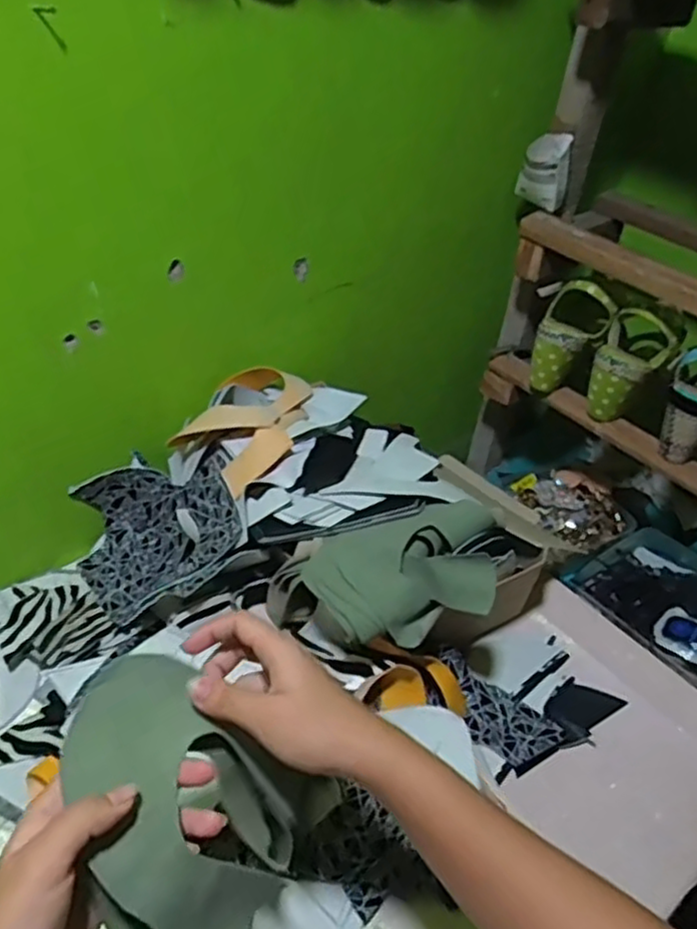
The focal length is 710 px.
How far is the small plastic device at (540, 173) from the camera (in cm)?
87.1
